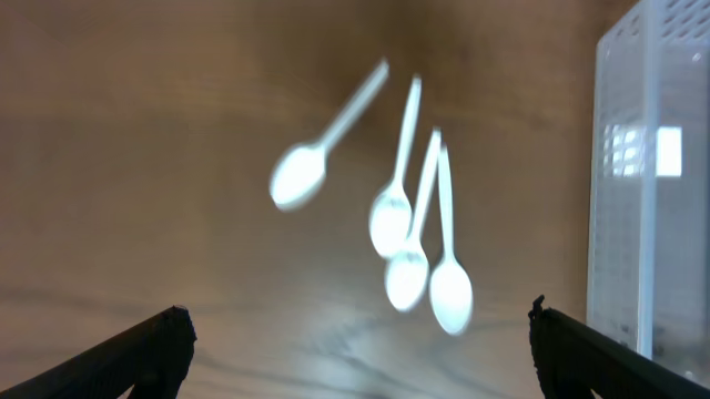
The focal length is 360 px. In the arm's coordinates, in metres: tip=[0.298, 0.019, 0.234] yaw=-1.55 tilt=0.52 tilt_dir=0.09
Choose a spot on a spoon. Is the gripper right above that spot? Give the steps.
Spoon: at (407, 266)
Going straight down, the gripper lands at: (366, 252)
Error right in the picture ≈ 0.038 m
Error up in the picture ≈ -0.012 m
Picture right, in the arm's axes = (cos(yaw), sin(yaw)) = (cos(-1.55), sin(-1.55)) = (0.021, -1.000)
Picture up, in the arm's axes = (-sin(yaw), cos(yaw)) = (1.000, 0.021)
Move = error right · picture right + error up · picture up = 0.038 · (0.021, -1.000) + (-0.012) · (1.000, 0.021) = (-0.011, -0.038) m
Target = tip + move = (0.298, 0.019) + (-0.011, -0.038) = (0.287, -0.019) m
Length of the move = √((-0.011)² + (-0.038)²) = 0.040 m
Lined up (within 0.02 m)? 0.040 ≥ 0.02, so no
